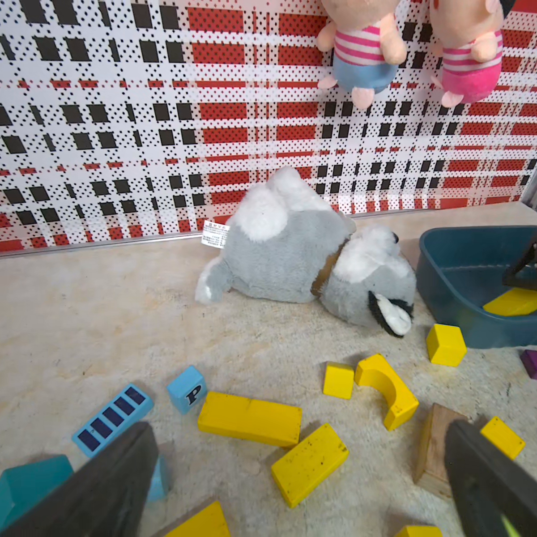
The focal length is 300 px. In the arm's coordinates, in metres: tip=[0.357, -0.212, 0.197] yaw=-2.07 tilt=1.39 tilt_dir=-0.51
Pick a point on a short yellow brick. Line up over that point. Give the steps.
Short yellow brick: at (309, 464)
Spot straight below the gripper: below the image
Error right in the image ≈ 0.021 m
Error up in the image ≈ 0.060 m
Image right, in the arm's axes = (cos(yaw), sin(yaw)) = (cos(-2.07), sin(-2.07)) = (-0.479, -0.878)
Image up, in the arm's axes = (-sin(yaw), cos(yaw)) = (0.878, -0.479)
Move = error right · image right + error up · image up = 0.021 · (-0.479, -0.878) + 0.060 · (0.878, -0.479) = (0.043, -0.047) m
Goal = tip + move = (0.357, -0.212) + (0.043, -0.047) = (0.400, -0.259) m
Distance to move = √(0.043² + (-0.047)²) = 0.064 m
Lined up before the move (within 0.02 m)? 0.064 ≥ 0.02, so no
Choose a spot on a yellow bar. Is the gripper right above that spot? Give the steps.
Yellow bar: at (249, 419)
Spot straight below the gripper: below the image
Error right in the image ≈ -0.032 m
Error up in the image ≈ 0.093 m
Image right, in the arm's axes = (cos(yaw), sin(yaw)) = (cos(-2.07), sin(-2.07)) = (-0.479, -0.878)
Image up, in the arm's axes = (-sin(yaw), cos(yaw)) = (0.878, -0.479)
Move = error right · image right + error up · image up = -0.032 · (-0.479, -0.878) + 0.093 · (0.878, -0.479) = (0.097, -0.016) m
Goal = tip + move = (0.357, -0.212) + (0.097, -0.016) = (0.454, -0.228) m
Distance to move = √(0.097² + (-0.016)²) = 0.098 m
Lined up (within 0.02 m)? 0.098 ≥ 0.02, so no
